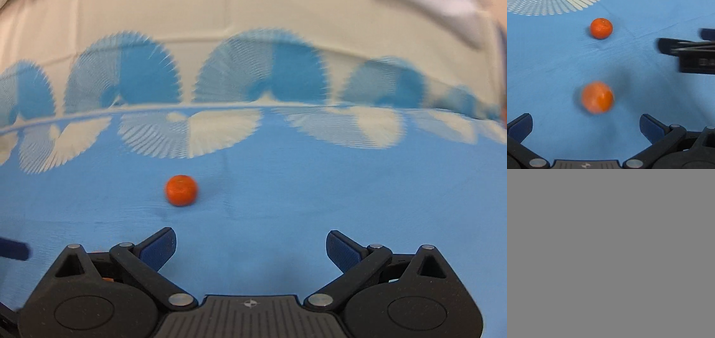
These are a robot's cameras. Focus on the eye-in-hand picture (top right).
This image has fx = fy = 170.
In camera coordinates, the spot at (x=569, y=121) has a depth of 18.7 cm.
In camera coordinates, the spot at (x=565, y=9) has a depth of 29.3 cm.
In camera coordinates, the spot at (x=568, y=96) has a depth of 20.2 cm.
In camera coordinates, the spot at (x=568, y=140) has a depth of 17.5 cm.
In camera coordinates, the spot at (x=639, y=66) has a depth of 25.0 cm.
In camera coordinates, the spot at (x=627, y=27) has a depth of 29.5 cm.
